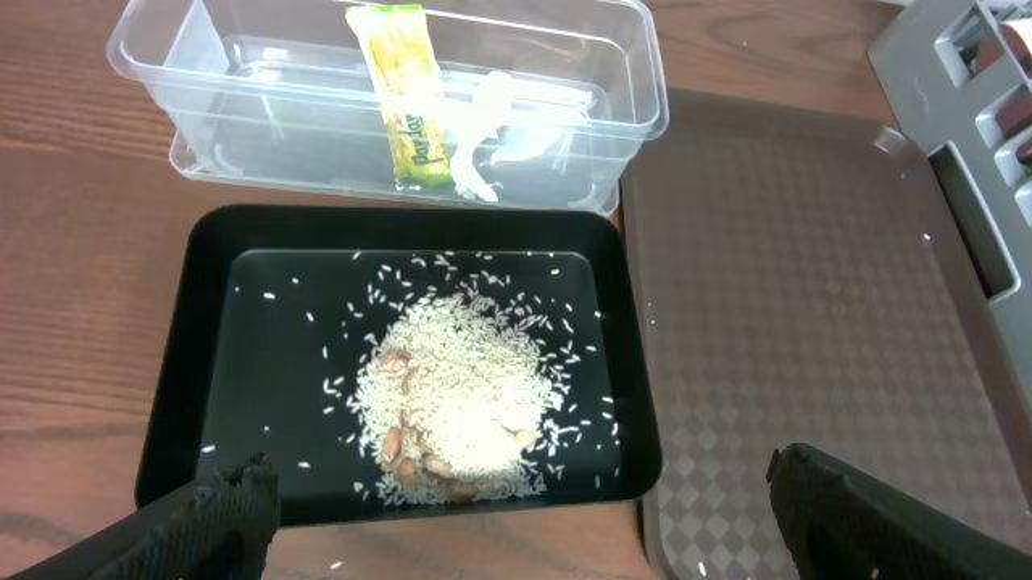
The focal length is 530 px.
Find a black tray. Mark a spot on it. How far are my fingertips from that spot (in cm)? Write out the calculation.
Where the fingertips would meet: pixel (514, 476), depth ≈ 9.5 cm
Black tray: pixel (245, 369), depth ≈ 31.7 cm
Forward = object depth - fingertip depth = 31.7 - 9.5 = 22.2 cm
Right of the fingertips ≈ -16.6 cm
Down from the fingertips ≈ 1.4 cm
Distance = √(forward² + right² + down²) = √(22.2² + (-16.6)² + 1.4²) = 27.8 cm
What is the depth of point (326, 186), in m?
0.375
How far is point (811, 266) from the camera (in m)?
0.422
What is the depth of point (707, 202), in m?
0.433
